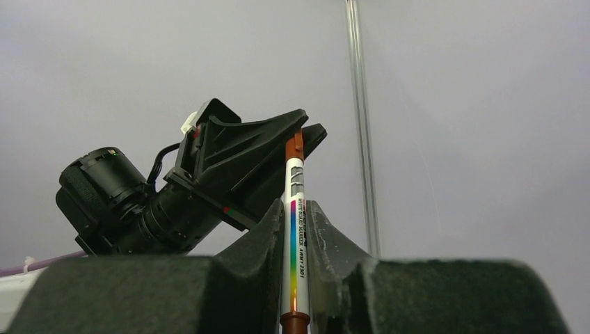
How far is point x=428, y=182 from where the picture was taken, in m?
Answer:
roughly 0.813 m
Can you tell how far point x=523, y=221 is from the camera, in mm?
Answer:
roughly 637 mm
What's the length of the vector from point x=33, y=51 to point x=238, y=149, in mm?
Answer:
roughly 707 mm
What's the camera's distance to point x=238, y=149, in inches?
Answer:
roughly 8.5 in
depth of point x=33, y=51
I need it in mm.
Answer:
roughly 633 mm
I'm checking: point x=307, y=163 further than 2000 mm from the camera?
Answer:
no
